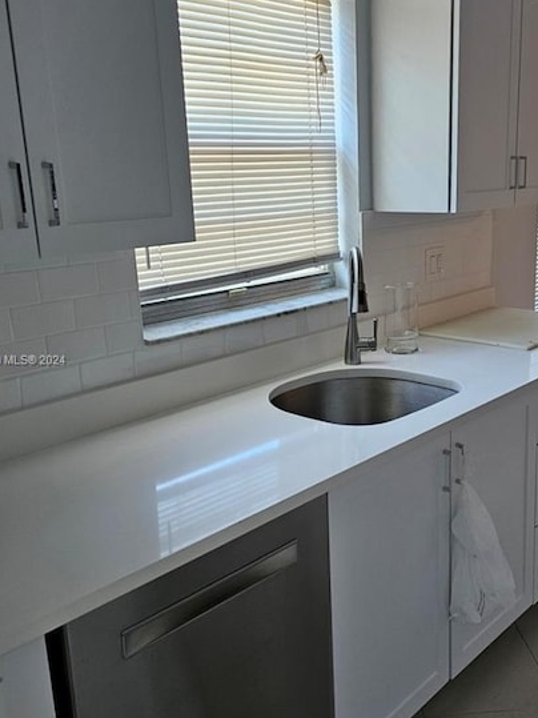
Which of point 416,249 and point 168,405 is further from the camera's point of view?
point 416,249

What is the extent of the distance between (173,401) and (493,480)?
959mm

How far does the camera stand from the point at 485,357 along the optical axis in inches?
94.6

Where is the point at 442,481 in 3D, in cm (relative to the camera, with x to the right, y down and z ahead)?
(46, 33, 187)

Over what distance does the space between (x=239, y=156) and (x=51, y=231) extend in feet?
3.20

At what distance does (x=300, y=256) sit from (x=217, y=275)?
0.38 meters

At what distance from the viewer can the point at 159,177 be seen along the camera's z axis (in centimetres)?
157

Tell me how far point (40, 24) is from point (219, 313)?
105 centimetres

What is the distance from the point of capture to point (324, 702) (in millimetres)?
1626

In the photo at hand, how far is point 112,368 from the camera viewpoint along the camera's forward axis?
1.93m

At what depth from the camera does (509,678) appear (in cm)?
219

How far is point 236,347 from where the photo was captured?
2.21 meters

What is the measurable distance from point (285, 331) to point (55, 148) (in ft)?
3.60

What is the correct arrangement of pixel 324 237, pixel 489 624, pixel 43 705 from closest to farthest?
pixel 43 705 → pixel 489 624 → pixel 324 237

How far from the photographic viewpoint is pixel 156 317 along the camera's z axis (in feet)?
6.96

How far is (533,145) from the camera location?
268 centimetres

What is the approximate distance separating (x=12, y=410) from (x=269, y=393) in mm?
738

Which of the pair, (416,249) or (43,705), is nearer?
(43,705)

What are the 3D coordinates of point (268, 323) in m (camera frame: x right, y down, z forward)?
(0.00, -0.12, 2.29)

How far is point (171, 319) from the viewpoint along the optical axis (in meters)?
2.15

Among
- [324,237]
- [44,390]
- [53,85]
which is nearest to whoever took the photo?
[53,85]

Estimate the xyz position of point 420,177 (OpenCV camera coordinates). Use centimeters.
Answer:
(53, -63, 245)

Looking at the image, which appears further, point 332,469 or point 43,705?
point 332,469
